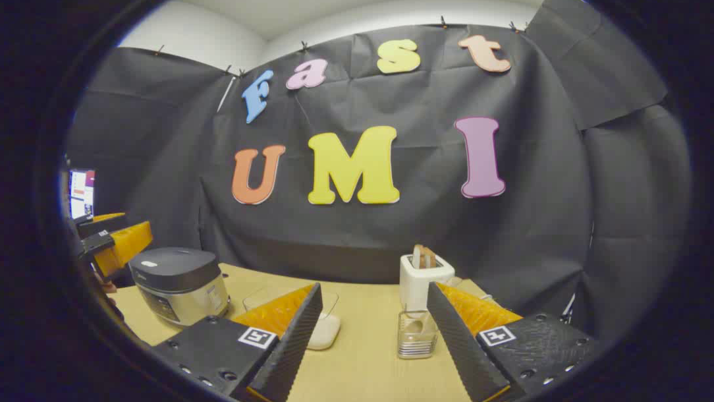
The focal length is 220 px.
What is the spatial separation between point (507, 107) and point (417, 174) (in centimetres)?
45.8

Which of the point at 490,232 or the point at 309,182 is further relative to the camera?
the point at 309,182

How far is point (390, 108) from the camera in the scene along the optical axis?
75.4cm

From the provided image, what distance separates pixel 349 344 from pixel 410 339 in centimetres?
15.1

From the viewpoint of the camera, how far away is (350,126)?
2.612ft

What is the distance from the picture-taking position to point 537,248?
0.535m

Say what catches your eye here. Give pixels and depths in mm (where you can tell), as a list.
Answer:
- white toaster (425, 277): 464 mm
- rice cooker (178, 283)
- wire chopstick holder (417, 335)

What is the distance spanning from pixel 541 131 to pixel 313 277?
1090 mm

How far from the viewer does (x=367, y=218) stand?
0.752 m

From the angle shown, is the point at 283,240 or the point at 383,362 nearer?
the point at 383,362

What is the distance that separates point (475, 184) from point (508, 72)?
58.3cm

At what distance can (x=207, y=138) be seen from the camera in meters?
1.088

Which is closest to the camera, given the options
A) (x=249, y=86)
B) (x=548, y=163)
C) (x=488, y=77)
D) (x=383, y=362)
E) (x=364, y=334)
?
(x=383, y=362)

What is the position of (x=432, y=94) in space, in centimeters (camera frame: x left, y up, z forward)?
(-27.9, 46.3, 69.8)

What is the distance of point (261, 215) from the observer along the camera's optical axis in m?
0.900

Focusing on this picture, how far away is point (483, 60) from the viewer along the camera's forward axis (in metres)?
0.601

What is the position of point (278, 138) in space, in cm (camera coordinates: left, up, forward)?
(37.0, 33.5, 93.2)

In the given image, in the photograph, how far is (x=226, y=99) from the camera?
1.118 metres
